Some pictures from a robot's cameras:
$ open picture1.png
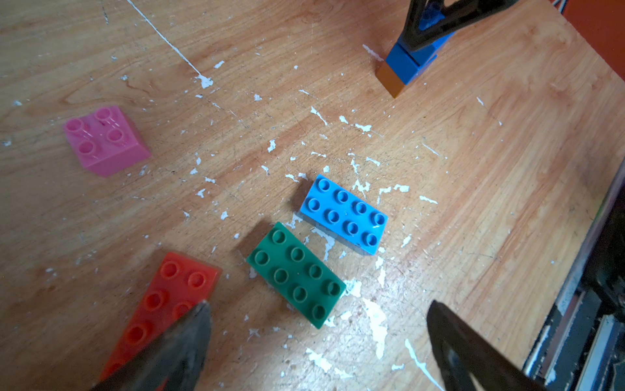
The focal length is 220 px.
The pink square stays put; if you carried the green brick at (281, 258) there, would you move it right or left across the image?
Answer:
Left.
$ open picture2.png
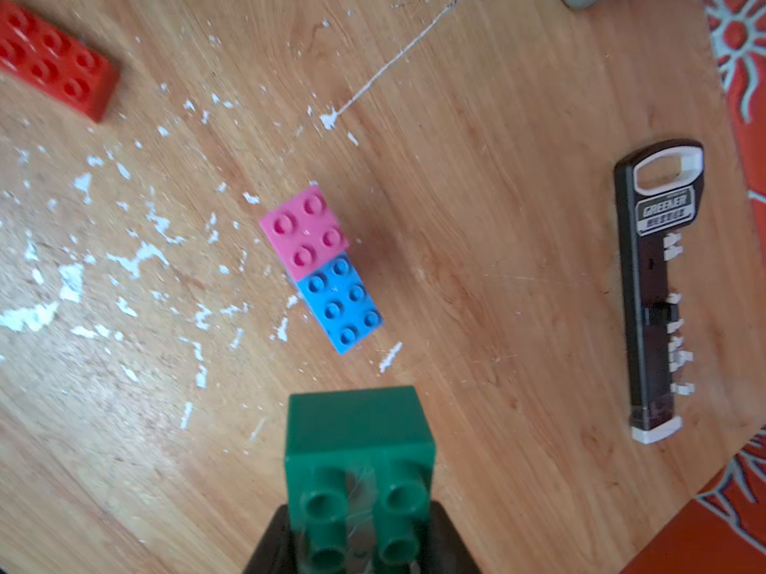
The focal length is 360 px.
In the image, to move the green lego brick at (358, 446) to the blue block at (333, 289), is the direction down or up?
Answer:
Up.
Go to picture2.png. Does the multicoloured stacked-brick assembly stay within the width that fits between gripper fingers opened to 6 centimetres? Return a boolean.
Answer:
True
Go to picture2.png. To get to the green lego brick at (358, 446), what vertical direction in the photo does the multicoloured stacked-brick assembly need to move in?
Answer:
Down.
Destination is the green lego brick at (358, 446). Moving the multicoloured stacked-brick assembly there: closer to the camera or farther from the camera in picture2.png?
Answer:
Closer.
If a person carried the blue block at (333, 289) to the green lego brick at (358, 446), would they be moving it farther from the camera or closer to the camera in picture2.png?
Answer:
Closer.
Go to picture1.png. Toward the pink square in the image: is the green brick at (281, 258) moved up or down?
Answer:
Up.
